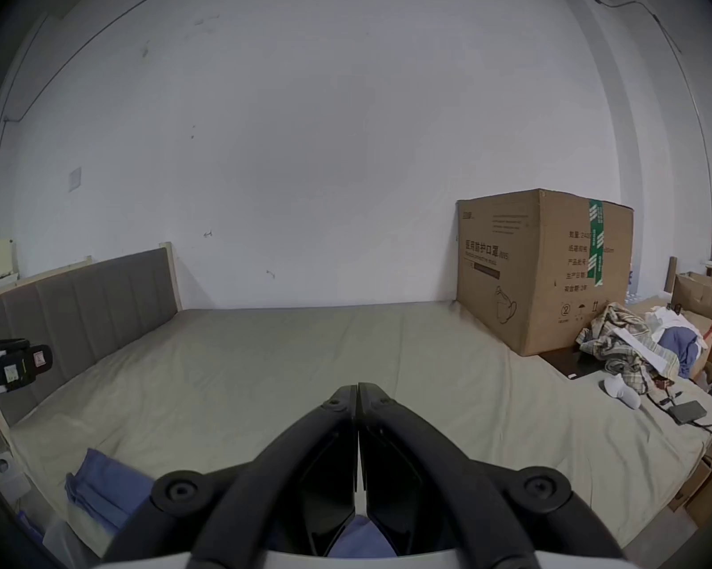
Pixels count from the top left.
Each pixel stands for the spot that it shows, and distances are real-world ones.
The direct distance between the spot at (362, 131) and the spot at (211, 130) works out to 78.6 centimetres.
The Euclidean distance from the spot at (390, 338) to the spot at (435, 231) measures 58.8 centimetres.
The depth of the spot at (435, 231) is 114.4 centimetres.
